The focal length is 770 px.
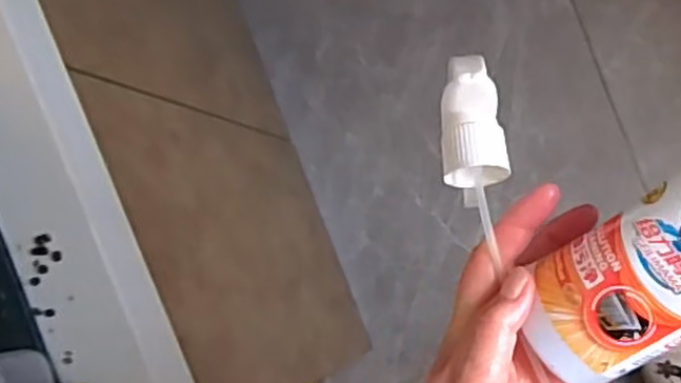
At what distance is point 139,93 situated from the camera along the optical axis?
87.6 centimetres

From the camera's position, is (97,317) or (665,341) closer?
(665,341)

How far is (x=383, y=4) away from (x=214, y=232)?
2.119ft

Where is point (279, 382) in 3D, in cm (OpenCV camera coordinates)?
(-6.6, 21.8, 89.2)

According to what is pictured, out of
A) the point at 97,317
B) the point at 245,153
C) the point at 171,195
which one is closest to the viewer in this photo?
the point at 97,317

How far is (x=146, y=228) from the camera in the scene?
77.7 centimetres

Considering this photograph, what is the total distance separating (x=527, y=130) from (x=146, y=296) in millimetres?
876

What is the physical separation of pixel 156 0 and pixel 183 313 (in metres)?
0.404

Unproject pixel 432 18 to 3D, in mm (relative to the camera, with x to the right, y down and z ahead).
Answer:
(161, -293, 1338)

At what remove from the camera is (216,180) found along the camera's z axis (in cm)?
95.8

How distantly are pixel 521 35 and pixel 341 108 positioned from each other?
33.8cm

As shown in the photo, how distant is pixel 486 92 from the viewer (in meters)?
0.340

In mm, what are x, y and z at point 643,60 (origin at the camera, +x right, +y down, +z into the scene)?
(509, -225, 1246)

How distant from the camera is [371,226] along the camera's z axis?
53.66 inches

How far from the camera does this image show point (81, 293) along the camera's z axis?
63.2cm

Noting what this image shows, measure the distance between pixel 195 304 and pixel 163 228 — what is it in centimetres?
8.1

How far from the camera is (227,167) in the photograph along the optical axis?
1.000 m

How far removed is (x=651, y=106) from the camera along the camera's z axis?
123.2cm

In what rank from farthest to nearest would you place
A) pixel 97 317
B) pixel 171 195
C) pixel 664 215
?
pixel 171 195 > pixel 97 317 > pixel 664 215

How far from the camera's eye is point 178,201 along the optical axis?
0.856 m

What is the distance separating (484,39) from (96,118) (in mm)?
768

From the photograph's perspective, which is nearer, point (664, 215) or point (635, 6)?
point (664, 215)

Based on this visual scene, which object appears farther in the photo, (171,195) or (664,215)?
(171,195)
